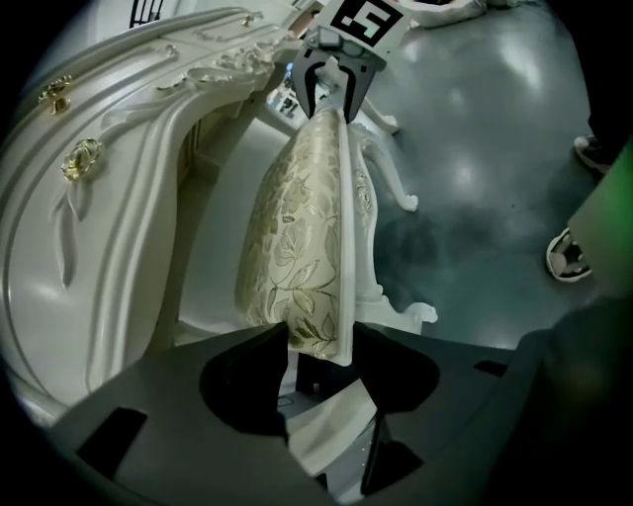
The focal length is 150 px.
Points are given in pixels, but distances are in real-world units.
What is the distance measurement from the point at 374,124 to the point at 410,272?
70.5cm

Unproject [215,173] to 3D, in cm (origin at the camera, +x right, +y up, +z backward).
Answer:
(-28.4, 21.4, -33.6)

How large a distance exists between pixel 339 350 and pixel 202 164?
1.567 feet

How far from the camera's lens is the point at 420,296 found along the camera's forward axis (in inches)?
14.68

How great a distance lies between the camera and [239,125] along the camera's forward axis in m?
0.419

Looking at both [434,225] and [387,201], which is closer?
[434,225]

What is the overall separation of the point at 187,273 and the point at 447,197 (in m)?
0.826

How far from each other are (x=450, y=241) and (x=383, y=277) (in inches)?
9.44

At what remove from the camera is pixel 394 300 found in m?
0.431

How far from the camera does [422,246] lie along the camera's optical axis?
406 mm

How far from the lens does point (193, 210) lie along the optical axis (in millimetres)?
341

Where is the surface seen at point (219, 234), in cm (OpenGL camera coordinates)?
(-32.1, 5.1, -43.0)

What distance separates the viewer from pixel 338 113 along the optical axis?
18.1 centimetres

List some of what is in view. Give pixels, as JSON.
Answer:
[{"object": "stool", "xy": [308, 227]}]

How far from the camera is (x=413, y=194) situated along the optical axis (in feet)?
1.520

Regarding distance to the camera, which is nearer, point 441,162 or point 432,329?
point 432,329

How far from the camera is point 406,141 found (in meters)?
0.522

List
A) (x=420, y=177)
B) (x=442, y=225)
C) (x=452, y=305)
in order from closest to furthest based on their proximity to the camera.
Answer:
(x=452, y=305), (x=442, y=225), (x=420, y=177)
